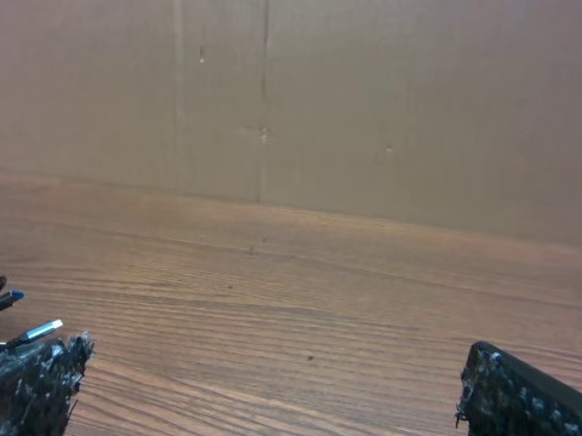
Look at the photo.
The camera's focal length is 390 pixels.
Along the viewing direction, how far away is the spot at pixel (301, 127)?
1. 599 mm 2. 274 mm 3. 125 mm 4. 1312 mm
1
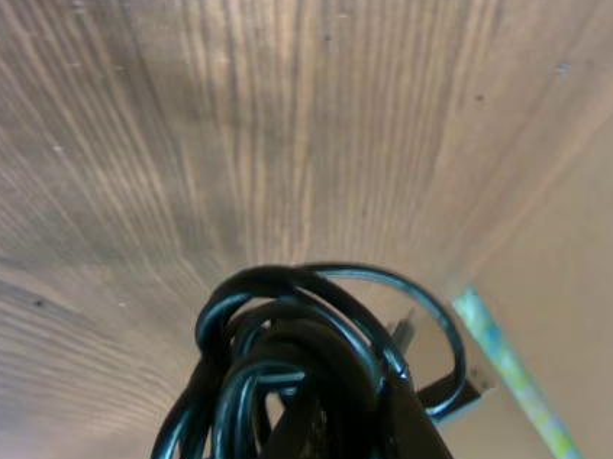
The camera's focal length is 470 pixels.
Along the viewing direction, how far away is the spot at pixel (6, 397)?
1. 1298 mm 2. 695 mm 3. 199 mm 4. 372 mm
4
